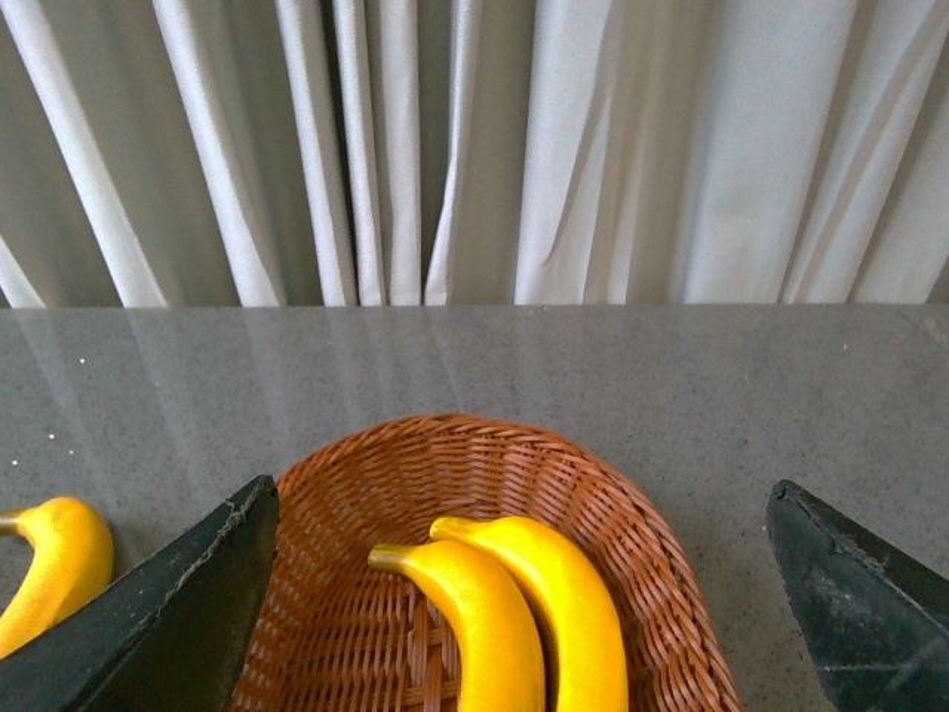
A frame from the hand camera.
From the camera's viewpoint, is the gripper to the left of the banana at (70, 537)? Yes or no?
No.
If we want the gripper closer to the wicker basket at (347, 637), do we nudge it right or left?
left
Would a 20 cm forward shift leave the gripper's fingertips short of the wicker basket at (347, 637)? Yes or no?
No.
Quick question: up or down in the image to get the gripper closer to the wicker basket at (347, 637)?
down
